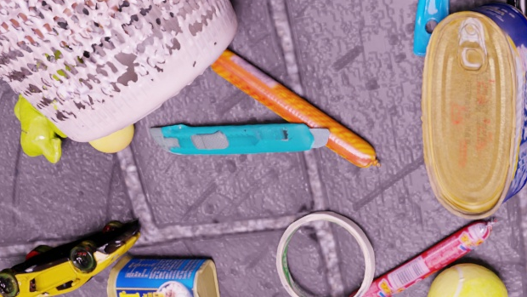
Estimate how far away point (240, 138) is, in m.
0.62
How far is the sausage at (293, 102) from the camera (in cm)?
61.7
